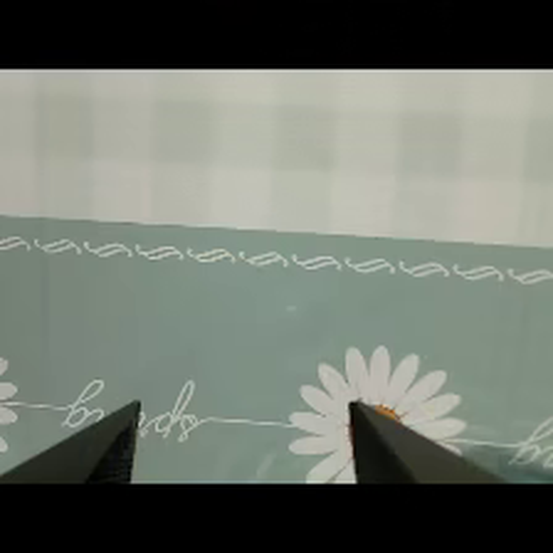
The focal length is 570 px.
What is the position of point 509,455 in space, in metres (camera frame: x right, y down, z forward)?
(0.189, 0.103, 0.399)

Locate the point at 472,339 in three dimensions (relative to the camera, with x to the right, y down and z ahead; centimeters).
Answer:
(15.9, 2.1, 38.6)

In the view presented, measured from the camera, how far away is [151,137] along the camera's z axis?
0.373 m

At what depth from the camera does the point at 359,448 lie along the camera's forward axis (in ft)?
0.608

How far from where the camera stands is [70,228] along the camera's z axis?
0.387 meters

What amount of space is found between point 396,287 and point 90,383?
22.5 centimetres

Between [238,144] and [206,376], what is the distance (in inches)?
6.31

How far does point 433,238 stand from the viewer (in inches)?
14.80

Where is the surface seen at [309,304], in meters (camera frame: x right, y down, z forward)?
(0.048, -0.002, 0.388)

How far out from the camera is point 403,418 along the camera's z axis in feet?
1.306

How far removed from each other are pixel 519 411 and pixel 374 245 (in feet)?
0.506

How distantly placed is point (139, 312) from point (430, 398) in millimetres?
212

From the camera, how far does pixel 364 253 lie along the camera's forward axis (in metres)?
0.380

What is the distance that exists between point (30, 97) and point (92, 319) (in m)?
0.152

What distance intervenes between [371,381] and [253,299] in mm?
100

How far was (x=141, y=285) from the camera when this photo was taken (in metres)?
0.392

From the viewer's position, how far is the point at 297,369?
1.299 ft

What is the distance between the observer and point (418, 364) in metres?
0.391
